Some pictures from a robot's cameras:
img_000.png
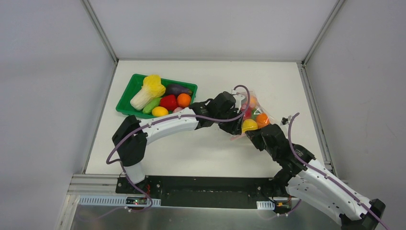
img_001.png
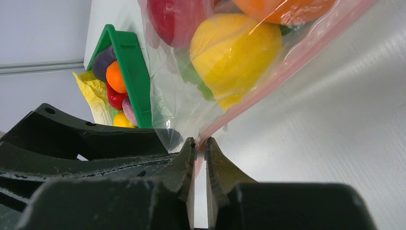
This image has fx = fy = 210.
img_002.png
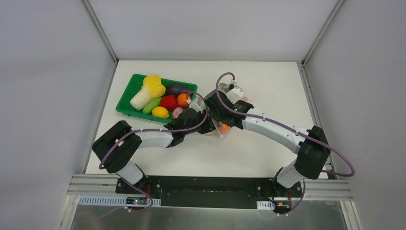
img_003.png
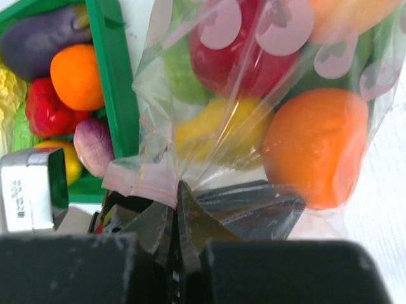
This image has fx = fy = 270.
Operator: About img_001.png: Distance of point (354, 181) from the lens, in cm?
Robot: about 20.3 centimetres
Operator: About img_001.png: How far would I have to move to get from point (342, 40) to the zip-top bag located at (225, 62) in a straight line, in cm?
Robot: about 11.4 centimetres
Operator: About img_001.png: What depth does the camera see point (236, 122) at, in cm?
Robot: about 30.4 centimetres
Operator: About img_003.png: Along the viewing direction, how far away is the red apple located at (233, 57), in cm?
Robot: about 18.3 centimetres
